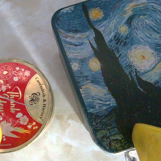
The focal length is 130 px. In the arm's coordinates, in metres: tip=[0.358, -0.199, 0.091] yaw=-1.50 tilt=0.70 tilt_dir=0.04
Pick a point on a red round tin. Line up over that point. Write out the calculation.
Red round tin: at (7, 107)
Where the gripper would land: (64, 122)
Gap right in the image ≈ -0.061 m
Gap up in the image ≈ 0.017 m
Image right, in the arm's axes = (cos(yaw), sin(yaw)) = (cos(-1.50), sin(-1.50)) = (0.071, -0.997)
Image up, in the arm's axes = (-sin(yaw), cos(yaw)) = (0.997, 0.071)
Move = gap right * image right + gap up * image up = -0.061 * (0.071, -0.997) + 0.017 * (0.997, 0.071) = (0.013, 0.062) m
New position = tip + move = (0.358, -0.199) + (0.013, 0.062) = (0.371, -0.137) m
Distance to move = sqrt(0.013^2 + 0.062^2) = 0.063 m
Lined up before moving (within 0.02 m)? 0.063 >= 0.02, so no
